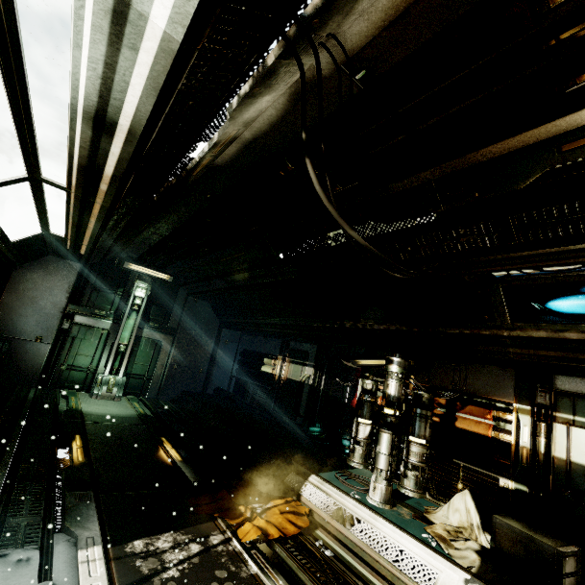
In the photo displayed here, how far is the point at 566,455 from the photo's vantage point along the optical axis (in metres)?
4.52

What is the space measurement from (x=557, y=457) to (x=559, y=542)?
1236mm

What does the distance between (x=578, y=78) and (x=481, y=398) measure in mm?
5278

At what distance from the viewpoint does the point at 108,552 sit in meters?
3.36

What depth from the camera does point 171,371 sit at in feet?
39.1

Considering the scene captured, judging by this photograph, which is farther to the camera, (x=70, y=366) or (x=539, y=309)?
(x=70, y=366)

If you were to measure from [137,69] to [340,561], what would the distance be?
570cm

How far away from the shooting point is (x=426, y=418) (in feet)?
15.8

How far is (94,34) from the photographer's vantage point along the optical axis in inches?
75.1

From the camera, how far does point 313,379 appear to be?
924cm

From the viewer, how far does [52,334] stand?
32.3 feet

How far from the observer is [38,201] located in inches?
202

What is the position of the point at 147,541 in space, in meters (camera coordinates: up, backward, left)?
(-2.96, -3.68, 1.72)

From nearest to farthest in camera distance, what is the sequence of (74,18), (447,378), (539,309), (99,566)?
(74,18), (99,566), (539,309), (447,378)

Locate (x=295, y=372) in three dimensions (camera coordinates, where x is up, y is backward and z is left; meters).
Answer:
(-2.60, -10.00, -0.09)

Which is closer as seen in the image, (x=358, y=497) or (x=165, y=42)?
(x=165, y=42)

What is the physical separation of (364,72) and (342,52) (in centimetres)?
47

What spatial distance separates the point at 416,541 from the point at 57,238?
9.35 m

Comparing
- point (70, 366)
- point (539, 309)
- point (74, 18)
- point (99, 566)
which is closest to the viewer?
point (74, 18)

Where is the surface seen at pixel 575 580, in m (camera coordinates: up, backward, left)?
(-3.38, -3.56, -3.32)

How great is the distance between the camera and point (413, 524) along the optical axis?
14.9 ft

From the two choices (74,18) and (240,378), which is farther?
(240,378)

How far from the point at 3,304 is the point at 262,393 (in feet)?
27.7
